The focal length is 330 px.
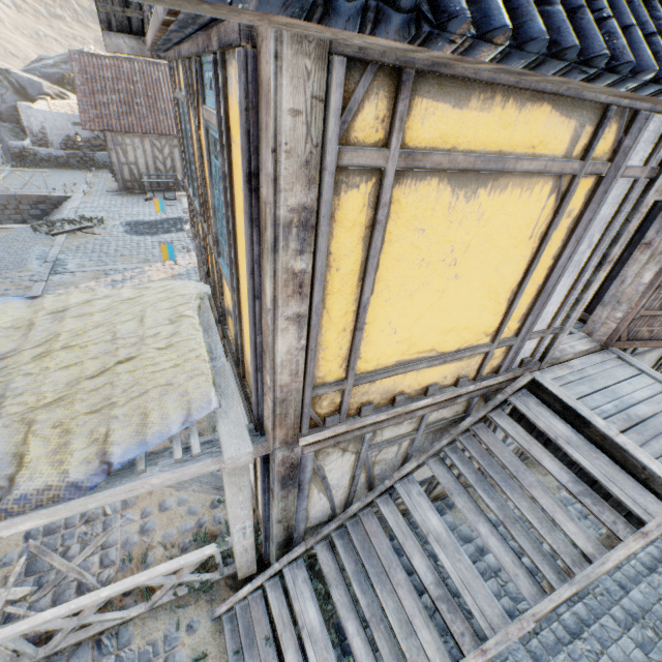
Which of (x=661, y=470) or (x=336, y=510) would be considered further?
(x=336, y=510)

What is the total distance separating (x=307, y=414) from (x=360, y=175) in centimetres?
194

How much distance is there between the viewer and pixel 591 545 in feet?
10.2

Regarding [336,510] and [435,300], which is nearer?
[435,300]

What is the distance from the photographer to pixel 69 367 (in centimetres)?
337

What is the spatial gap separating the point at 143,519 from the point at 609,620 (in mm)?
7019

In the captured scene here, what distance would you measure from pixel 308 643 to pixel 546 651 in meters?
3.27

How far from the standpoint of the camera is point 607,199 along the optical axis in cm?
299

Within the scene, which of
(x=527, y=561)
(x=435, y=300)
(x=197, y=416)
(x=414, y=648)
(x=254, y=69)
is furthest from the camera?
(x=527, y=561)

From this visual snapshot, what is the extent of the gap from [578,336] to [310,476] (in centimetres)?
445

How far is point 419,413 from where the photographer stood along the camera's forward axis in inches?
144

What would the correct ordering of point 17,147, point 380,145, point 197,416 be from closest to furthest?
point 380,145 < point 197,416 < point 17,147

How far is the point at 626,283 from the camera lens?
14.7 feet

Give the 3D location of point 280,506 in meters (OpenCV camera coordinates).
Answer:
(-0.54, 1.90, 3.59)

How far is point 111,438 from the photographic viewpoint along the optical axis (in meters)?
2.79

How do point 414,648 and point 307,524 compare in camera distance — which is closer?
point 414,648

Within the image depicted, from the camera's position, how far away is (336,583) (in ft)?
12.8

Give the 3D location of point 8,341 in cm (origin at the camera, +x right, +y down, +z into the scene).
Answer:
(-353, 12, 362)

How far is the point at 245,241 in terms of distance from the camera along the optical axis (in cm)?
218

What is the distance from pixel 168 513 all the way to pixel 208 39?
236 inches

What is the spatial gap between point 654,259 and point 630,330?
3.43 feet

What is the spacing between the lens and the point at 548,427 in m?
3.77

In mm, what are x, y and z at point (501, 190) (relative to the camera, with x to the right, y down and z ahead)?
(1231, -1014, 2395)
